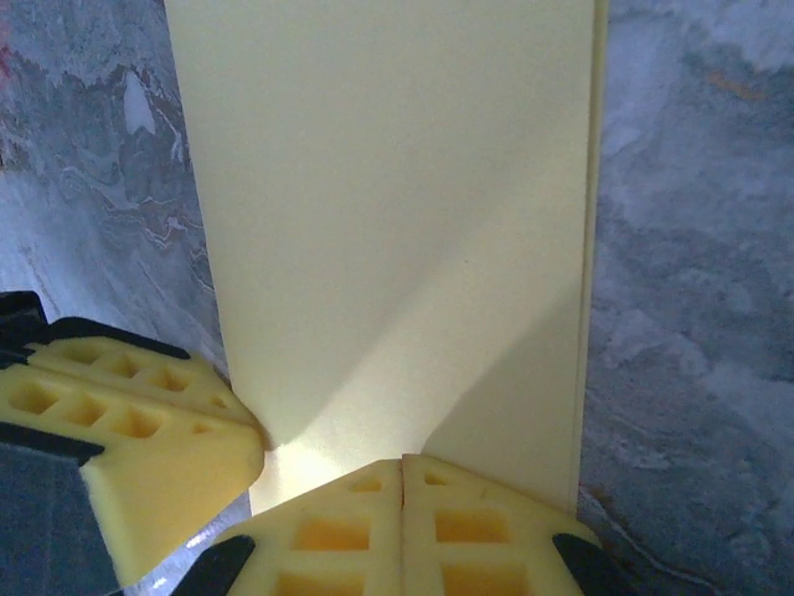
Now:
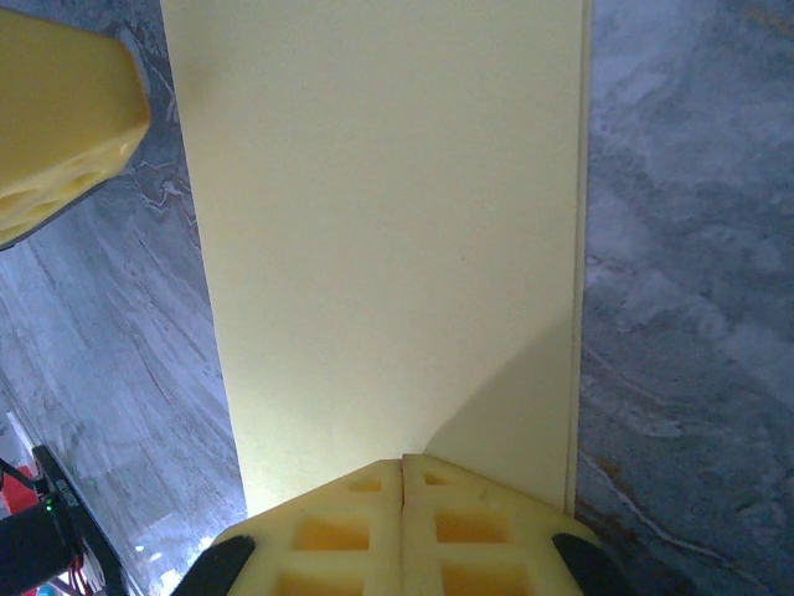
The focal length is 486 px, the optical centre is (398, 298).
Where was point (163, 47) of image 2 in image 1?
[168, 90]
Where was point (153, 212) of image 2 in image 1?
[157, 246]
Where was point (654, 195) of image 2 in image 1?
[634, 240]
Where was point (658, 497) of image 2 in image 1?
[650, 527]
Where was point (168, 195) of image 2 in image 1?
[172, 230]
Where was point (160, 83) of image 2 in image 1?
[165, 124]
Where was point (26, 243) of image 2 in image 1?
[30, 271]
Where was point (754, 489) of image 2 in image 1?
[740, 520]
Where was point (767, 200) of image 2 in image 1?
[737, 247]
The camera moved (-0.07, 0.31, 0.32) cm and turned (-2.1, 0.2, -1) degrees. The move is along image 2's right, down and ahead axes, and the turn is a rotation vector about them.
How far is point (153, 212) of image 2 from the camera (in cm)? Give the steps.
Same point in image 1: (157, 246)
Lens distortion: small
With the camera's turn undone = (157, 246) rotated by (2.1, -0.2, 1) degrees = (155, 224)
Disparity in y = 224 - 212 = 12 px
Pixels from centre = 224 - 298 = -74 px
Depth = (focal length * move down - pixels from centre * move ahead) / disparity = (486 * 0.31 - (-74) * 0.32) / 12 = (150.66 - (-23.68)) / 12 = 174.34 / 12 = 14.5 cm
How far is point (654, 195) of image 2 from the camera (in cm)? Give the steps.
Same point in image 1: (634, 240)
Lens distortion: small
With the camera's turn undone = (634, 240) rotated by (2.1, -0.2, 1) degrees = (634, 226)
Disparity in y = 226 - 195 = 31 px
Pixels from centre = 226 - 298 = -72 px
Depth = (focal length * move down - pixels from centre * move ahead) / disparity = (486 * 0.31 - (-72) * 0.32) / 31 = (150.66 - (-23.04)) / 31 = 173.7 / 31 = 5.6 cm
